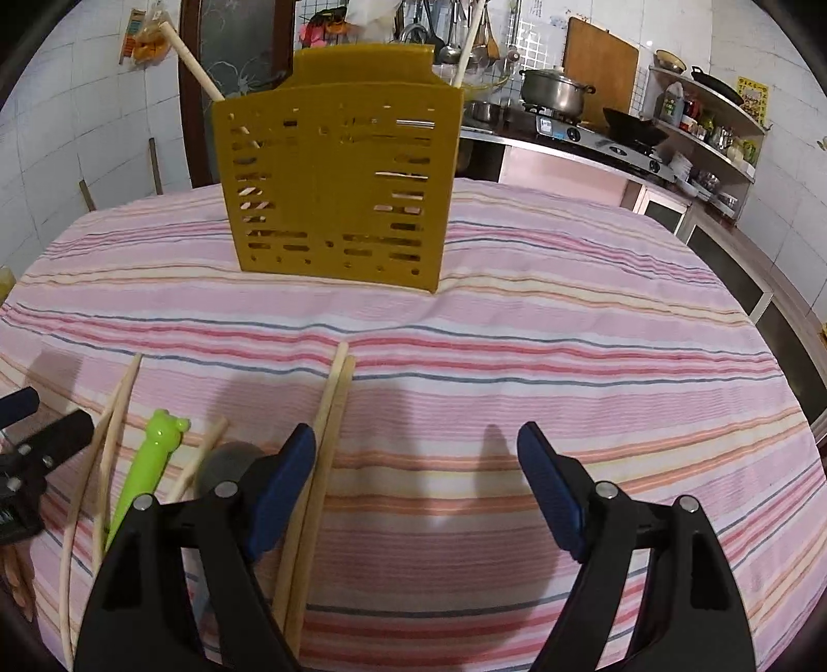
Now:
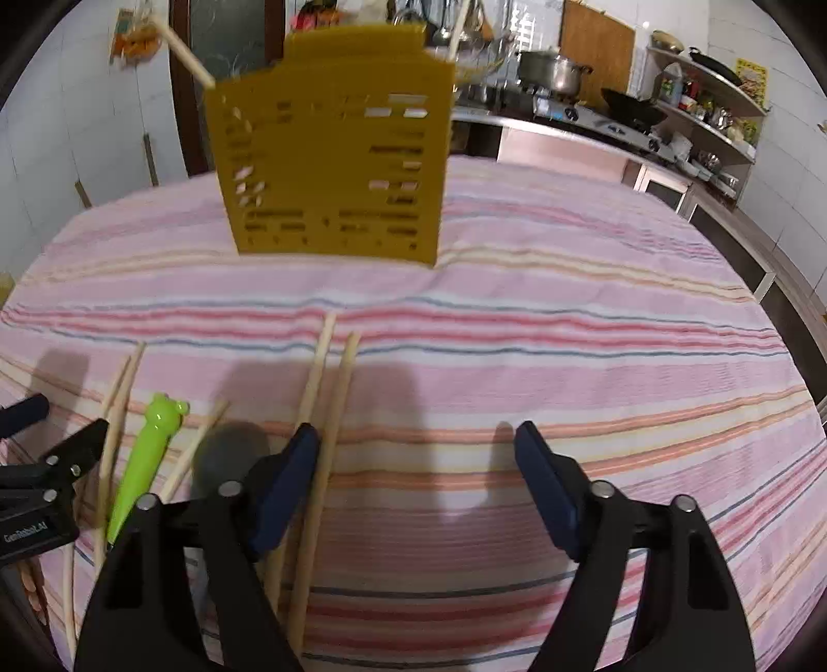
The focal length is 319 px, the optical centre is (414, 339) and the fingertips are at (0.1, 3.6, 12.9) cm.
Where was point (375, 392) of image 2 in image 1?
[374, 418]
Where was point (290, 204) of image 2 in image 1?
[294, 225]
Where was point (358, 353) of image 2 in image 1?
[357, 377]
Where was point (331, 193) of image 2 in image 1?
[335, 216]
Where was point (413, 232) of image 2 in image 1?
[415, 258]
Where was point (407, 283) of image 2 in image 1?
[407, 309]
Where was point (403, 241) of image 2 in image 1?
[405, 267]
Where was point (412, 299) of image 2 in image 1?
[412, 327]
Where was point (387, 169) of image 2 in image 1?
[391, 194]
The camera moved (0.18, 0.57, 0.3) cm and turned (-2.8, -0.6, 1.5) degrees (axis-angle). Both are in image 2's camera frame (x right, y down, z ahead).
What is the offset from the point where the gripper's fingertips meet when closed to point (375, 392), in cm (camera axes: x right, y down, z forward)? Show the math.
Same point in image 1: (374, 418)
Lens distortion: too large to triangulate
Estimated depth ≈ 13.5 cm
Right of the camera = (x − centre x) × depth ÷ focal length = (375 − 414) × 13.5 ÷ 319 = -1.7 cm
Down from the camera = (y − centre y) × depth ÷ focal length = (392 − 339) × 13.5 ÷ 319 = 2.2 cm
From the fingertips = (right, down, depth) − fingertips = (-1.7, 2.2, 13.5) − (0.1, 3.6, 12.9) = (-1.8, -1.4, 0.6) cm
Is that point where the fingertips would close? maybe
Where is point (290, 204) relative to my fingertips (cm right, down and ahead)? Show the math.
Same point in image 1: (294, 225)
Lens distortion: too large to triangulate
Estimated depth ≈ 17.9 cm
Right of the camera ≈ -7.9 cm
Down from the camera ≈ -8.6 cm
From the fingertips = (right, down, depth) − fingertips = (-7.9, -8.6, 17.9) − (0.1, 3.6, 12.9) = (-8.0, -12.2, 5.0) cm
Is that point where the fingertips would close? no
